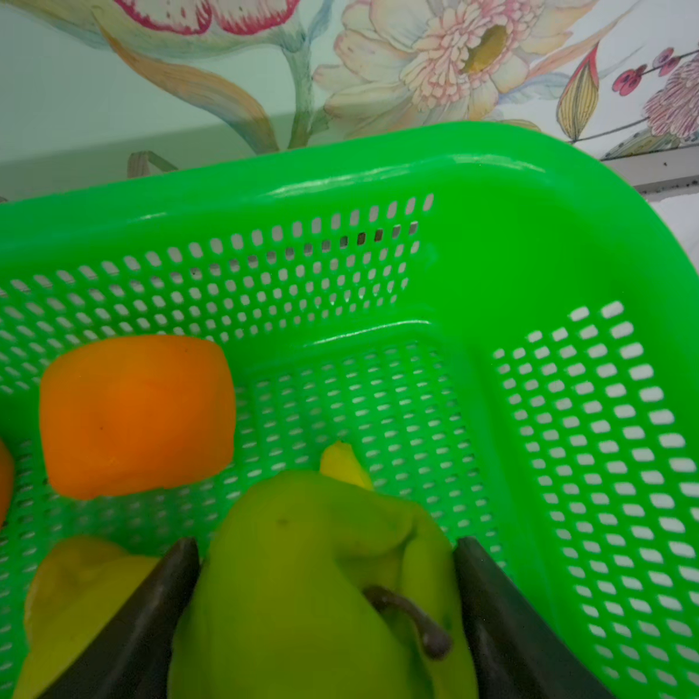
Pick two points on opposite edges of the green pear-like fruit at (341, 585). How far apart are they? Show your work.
Physical span ≈ 5.3 cm
Edges: (197, 585), (456, 585)
Span in the image = 456 - 197 = 259 px
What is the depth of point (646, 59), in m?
0.220
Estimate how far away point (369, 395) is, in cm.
20.4
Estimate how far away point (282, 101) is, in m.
0.190
